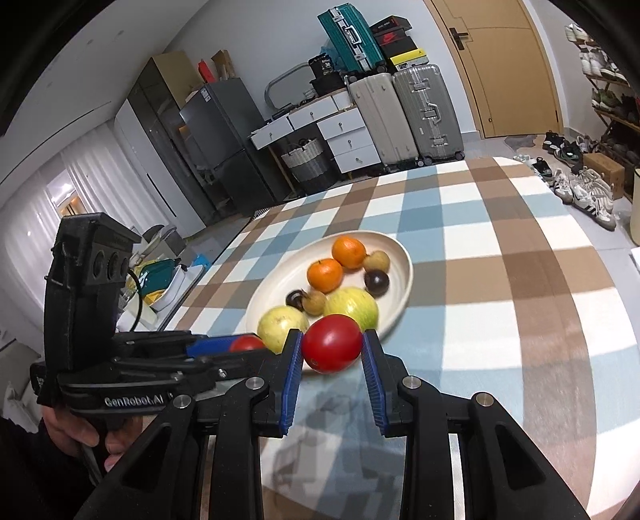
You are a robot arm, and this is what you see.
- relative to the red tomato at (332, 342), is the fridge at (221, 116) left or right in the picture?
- Left.
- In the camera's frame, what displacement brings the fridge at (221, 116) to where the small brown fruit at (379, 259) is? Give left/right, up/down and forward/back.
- Right by 1038 mm, down by 1418 mm and back by 1434 mm.
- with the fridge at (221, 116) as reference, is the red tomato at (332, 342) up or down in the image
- Down.
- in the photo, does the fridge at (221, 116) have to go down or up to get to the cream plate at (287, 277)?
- Down.
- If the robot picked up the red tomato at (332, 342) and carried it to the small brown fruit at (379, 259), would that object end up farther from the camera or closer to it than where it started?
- Farther.
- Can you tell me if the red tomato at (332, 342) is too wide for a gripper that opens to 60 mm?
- No.
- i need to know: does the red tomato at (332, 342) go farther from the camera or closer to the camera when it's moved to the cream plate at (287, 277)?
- Farther.
